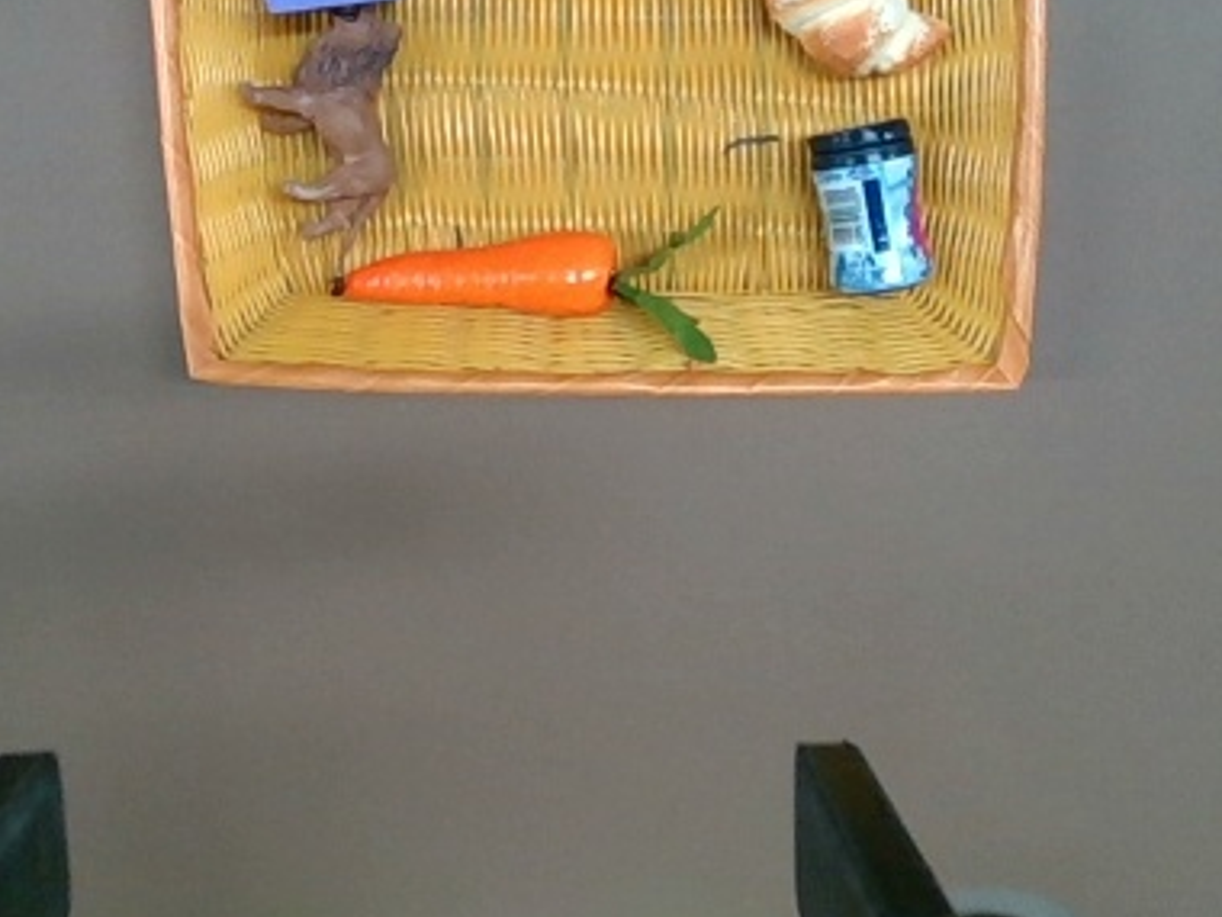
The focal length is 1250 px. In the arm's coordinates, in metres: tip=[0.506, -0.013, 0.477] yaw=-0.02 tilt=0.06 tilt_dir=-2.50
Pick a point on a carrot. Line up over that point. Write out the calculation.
Carrot: at (561, 275)
Where the gripper would land: (527, 297)
Error right in the image ≈ 0.017 m
Error up in the image ≈ 0.011 m
Image right, in the arm's axes = (cos(yaw), sin(yaw)) = (cos(-0.02), sin(-0.02)) = (1.000, -0.020)
Image up, in the arm's axes = (-sin(yaw), cos(yaw)) = (0.020, 1.000)
Move = error right * image right + error up * image up = 0.017 * (1.000, -0.020) + 0.011 * (0.020, 1.000) = (0.017, 0.011) m
New position = tip + move = (0.506, -0.013) + (0.017, 0.011) = (0.523, -0.002) m
Length of the move = sqrt(0.017^2 + 0.011^2) = 0.02025 m
Lined up already (within 0.02 m)? 0.02025 >= 0.02, so no
